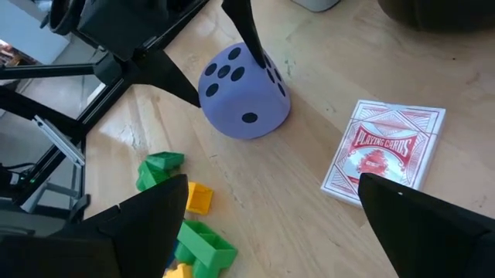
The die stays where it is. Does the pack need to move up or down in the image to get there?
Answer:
Up.
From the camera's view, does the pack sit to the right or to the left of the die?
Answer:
Right.
